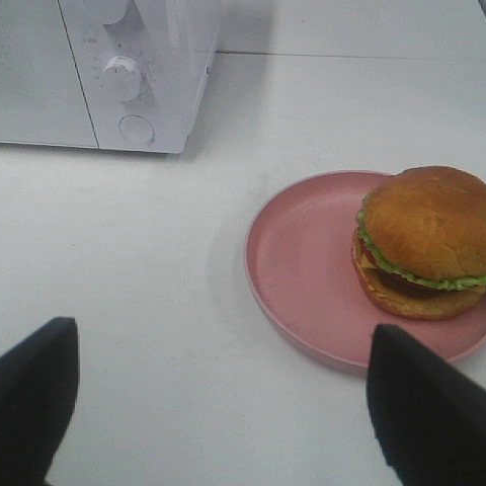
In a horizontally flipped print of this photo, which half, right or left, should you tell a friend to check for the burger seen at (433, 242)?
left
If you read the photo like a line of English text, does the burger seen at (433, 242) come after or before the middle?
after
